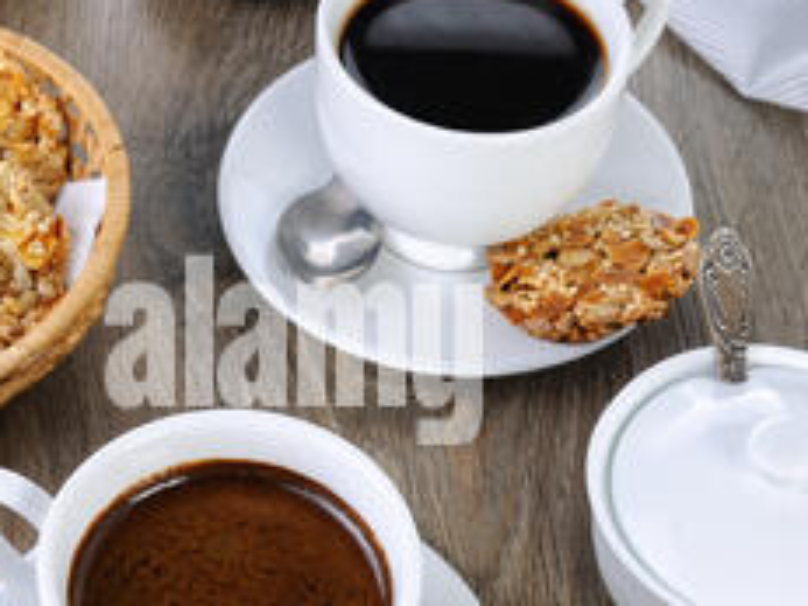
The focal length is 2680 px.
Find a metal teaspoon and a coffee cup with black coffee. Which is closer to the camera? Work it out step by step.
Metal teaspoon: pixel (327, 236), depth ~ 82.4 cm
Coffee cup with black coffee: pixel (218, 597), depth ~ 66.7 cm
Compare the depths: 66.7 < 82.4
Closer to the camera: coffee cup with black coffee
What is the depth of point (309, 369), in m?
0.82
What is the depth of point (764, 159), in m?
0.89
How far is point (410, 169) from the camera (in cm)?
78.2
